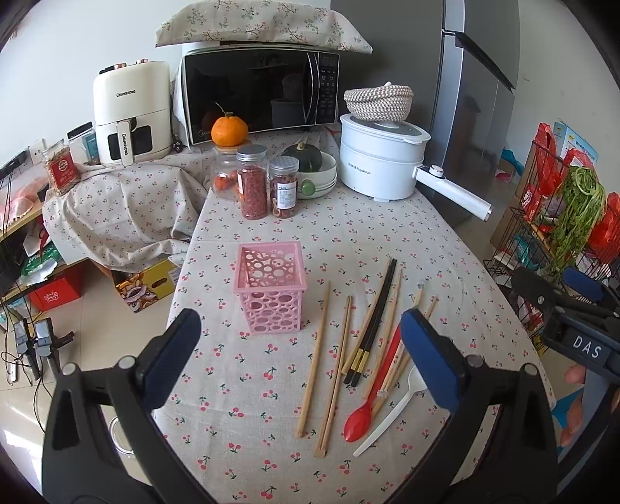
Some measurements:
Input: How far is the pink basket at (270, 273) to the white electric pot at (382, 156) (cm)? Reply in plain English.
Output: Around 36 cm.
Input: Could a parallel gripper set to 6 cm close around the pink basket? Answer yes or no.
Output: no
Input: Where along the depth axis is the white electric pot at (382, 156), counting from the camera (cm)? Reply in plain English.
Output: That's 48 cm.
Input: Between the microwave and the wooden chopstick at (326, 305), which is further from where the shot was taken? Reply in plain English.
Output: The microwave lies farther out.
